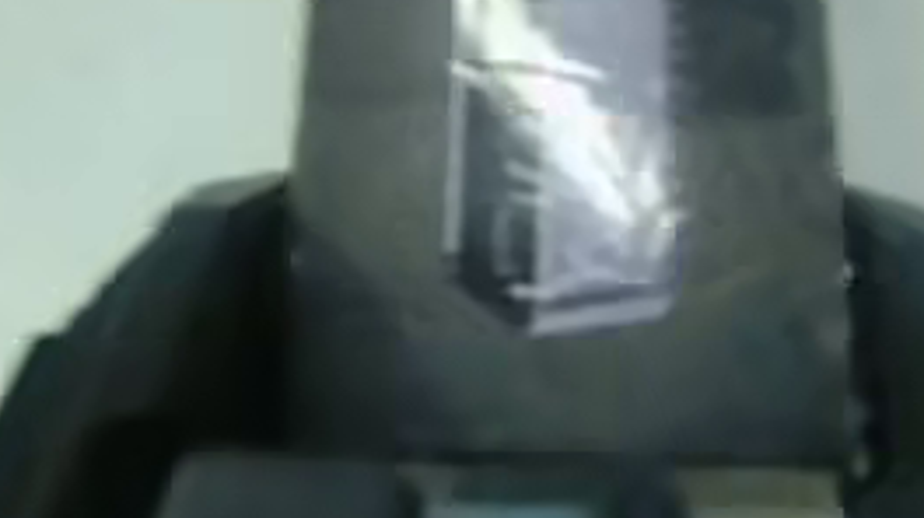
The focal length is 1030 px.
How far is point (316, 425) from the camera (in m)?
0.089
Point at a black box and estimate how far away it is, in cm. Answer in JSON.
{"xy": [568, 239], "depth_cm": 9.1}
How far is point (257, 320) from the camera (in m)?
0.089
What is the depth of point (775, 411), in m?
0.086
